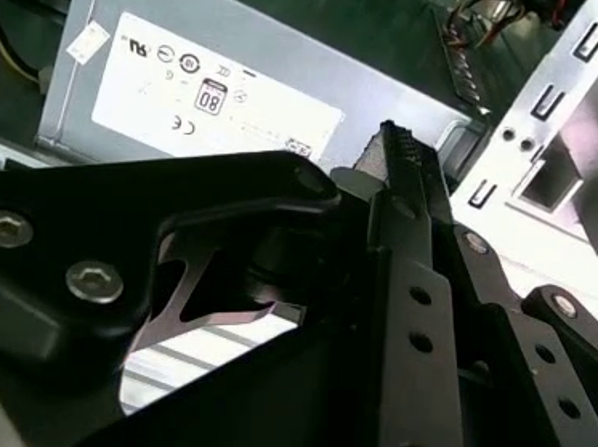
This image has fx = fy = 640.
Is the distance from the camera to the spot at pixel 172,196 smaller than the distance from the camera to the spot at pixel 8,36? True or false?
true
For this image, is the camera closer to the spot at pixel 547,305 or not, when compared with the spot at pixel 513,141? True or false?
true
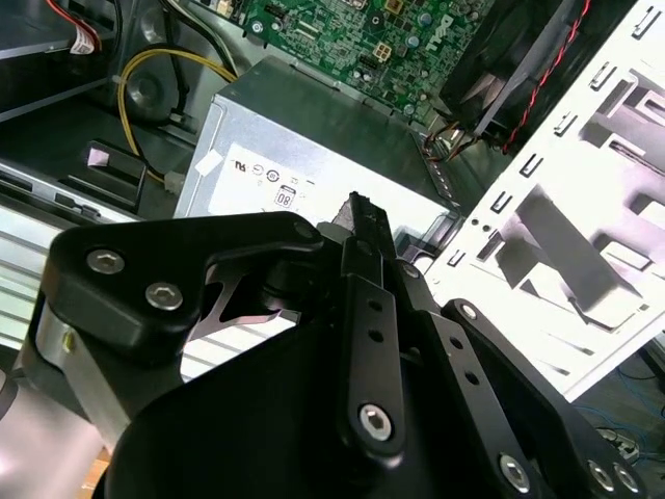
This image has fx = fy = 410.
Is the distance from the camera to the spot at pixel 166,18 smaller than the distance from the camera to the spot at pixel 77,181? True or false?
false
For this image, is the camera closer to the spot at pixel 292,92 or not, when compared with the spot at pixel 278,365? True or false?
false
